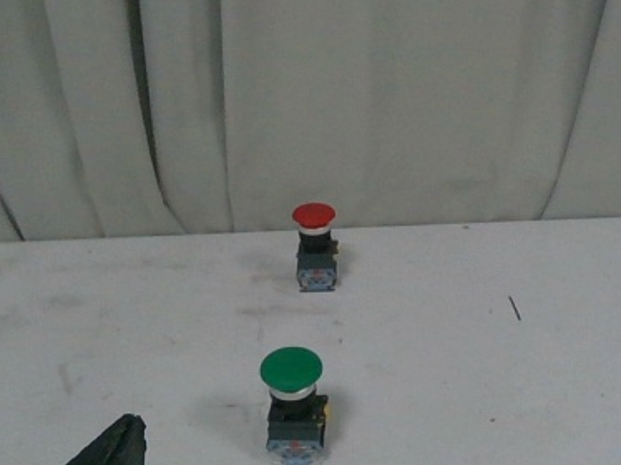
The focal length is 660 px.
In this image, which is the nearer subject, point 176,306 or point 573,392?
point 573,392

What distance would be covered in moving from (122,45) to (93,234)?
22.1 cm

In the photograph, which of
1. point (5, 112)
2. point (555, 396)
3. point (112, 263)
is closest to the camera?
point (555, 396)

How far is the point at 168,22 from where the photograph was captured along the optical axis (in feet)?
1.893

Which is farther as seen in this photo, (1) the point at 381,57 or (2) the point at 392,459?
(1) the point at 381,57

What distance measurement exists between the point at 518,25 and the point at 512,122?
0.304ft

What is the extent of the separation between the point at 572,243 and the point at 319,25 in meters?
0.331

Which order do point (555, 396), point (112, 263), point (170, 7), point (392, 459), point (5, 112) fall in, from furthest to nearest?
point (112, 263) > point (5, 112) > point (170, 7) > point (555, 396) > point (392, 459)

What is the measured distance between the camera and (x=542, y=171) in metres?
0.667

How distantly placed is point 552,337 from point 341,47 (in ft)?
1.016

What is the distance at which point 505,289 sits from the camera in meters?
0.594

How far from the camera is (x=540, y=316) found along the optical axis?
558 millimetres

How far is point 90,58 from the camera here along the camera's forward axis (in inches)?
23.16

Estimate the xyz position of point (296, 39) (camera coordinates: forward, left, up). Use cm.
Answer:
(59.0, 1.2, 16.9)

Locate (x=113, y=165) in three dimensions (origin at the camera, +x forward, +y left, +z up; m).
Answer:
(0.653, 0.190, 0.065)

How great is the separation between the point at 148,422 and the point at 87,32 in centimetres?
33.2

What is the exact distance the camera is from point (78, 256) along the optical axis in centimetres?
69.0

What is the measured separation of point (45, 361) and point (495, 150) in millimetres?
454

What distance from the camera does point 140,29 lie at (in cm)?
59.7

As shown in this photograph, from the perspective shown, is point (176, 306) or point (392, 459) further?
point (176, 306)

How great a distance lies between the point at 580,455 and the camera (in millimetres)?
417

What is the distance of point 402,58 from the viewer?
60.1 centimetres

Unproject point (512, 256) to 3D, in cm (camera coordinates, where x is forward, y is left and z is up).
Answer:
(64.7, -20.0, -2.4)
